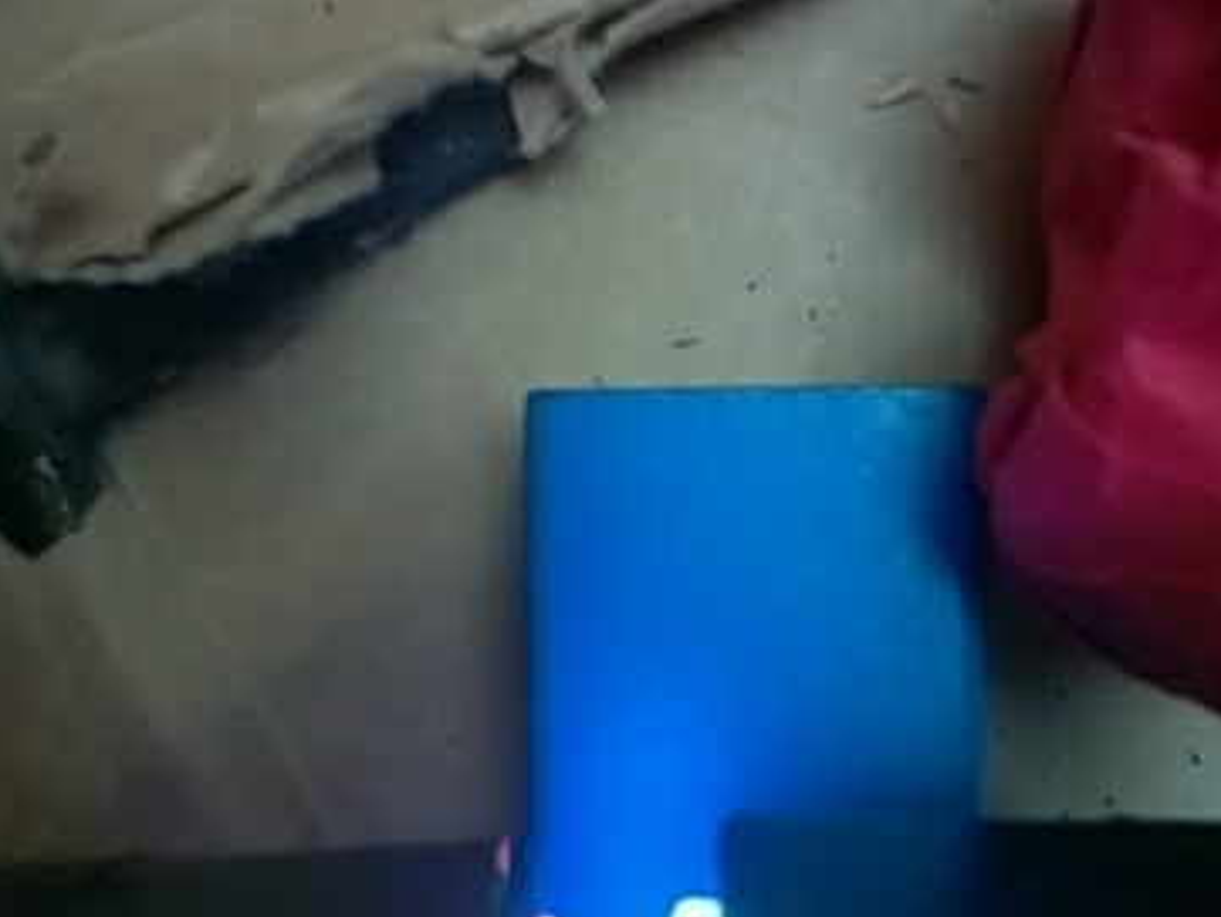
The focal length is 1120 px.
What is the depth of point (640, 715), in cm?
7.4
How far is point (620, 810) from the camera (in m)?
0.074
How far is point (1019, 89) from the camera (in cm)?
8.6
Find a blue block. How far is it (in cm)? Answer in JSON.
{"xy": [752, 553], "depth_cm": 7.3}
